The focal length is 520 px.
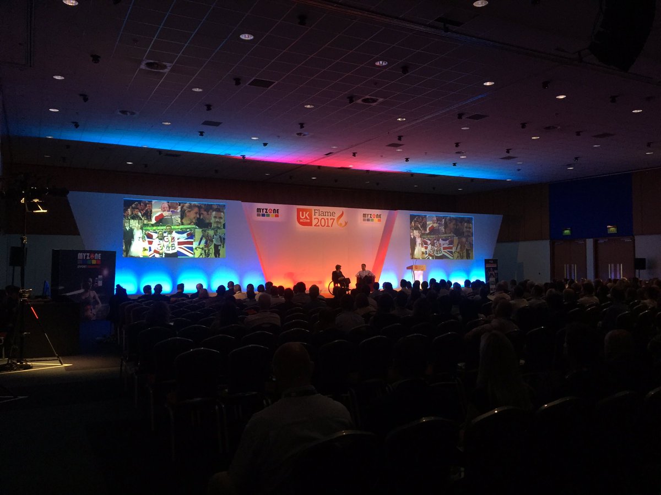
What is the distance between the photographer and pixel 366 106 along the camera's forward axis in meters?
10.7

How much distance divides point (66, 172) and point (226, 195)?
18.2 ft

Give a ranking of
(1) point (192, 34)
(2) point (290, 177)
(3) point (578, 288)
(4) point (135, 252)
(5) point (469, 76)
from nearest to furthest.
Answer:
(1) point (192, 34) < (5) point (469, 76) < (3) point (578, 288) < (4) point (135, 252) < (2) point (290, 177)

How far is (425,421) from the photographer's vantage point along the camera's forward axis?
2199 millimetres

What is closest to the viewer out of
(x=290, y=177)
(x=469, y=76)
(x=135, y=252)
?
(x=469, y=76)

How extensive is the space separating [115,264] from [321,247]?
734cm

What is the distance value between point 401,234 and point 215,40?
14742mm

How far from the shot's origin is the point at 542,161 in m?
16.8

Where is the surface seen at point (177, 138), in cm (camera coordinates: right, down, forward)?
(-400, -285, 1362)

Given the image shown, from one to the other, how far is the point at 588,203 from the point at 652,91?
11.2 m

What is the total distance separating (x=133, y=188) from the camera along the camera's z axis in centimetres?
1867

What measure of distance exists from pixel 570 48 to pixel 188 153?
35.8ft

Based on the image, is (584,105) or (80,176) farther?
(80,176)

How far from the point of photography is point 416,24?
695cm

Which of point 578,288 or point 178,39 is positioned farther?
point 578,288

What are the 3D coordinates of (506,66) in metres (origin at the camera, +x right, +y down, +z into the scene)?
(2.88, -2.96, 8.55)

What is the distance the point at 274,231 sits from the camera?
62.2 ft

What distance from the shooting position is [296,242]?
19.3 meters

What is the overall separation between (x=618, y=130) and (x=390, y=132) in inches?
217

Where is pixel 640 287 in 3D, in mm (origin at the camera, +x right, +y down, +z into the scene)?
(6873, 884, 11562)

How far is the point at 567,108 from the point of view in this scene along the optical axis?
10836mm

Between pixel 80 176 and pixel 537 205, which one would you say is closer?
pixel 80 176

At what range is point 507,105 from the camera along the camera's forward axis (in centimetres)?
1070
